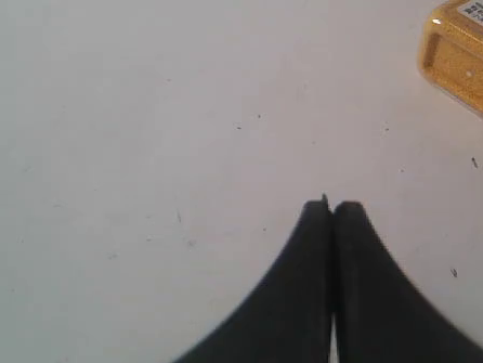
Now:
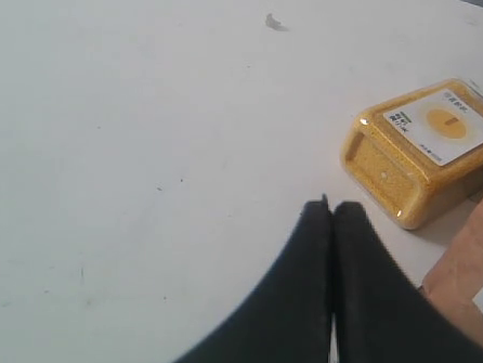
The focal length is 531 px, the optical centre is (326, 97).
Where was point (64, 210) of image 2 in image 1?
[150, 162]
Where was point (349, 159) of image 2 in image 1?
[427, 66]
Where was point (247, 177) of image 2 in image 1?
[323, 102]
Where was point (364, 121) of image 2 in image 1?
[437, 21]
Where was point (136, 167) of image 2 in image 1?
[212, 111]
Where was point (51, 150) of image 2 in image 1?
[127, 108]
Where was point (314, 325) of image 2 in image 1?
on the gripper
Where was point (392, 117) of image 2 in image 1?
[468, 10]
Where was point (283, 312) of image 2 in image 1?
on the gripper
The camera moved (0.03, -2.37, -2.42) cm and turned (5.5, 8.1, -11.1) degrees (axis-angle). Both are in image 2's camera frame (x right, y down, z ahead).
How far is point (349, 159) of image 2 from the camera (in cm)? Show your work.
In image 1: (427, 66)
Lens distortion: small
With the camera's turn undone = (427, 66) rotated by (-5.5, -8.1, 11.1) degrees = (350, 129)
Disparity in y = 129 - 159 = -30 px
Pixels from centre = 129 - 97 = 32 px
Depth = (focal length * move down - pixels from centre * move ahead) / disparity = (531 * (-2.37) - 32 * (-2.42)) / (-30) = (-1258.47 - (-77.44)) / (-30) = -1181.03 / (-30) = 39.4 cm
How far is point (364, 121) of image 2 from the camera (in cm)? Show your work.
In image 1: (437, 21)
Lens distortion: small
With the camera's turn undone = (437, 21) rotated by (-5.5, -8.1, 11.1) degrees = (368, 88)
Disparity in y = 88 - 121 = -33 px
Pixels from centre = 88 - 97 = -9 px
Depth = (focal length * move down - pixels from centre * move ahead) / disparity = (531 * (-2.37) - (-9) * (-2.42)) / (-33) = (-1258.47 - 21.78) / (-33) = -1280.25 / (-33) = 38.8 cm
